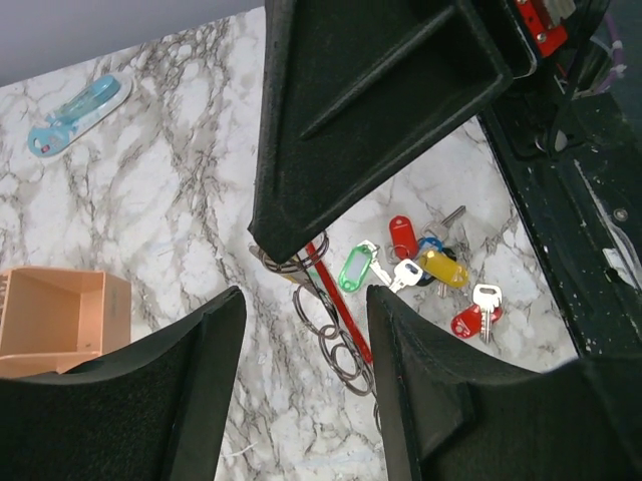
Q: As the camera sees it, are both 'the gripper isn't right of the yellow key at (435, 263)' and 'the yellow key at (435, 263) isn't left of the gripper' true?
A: Yes.
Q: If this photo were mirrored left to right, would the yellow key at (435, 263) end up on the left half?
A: Yes.
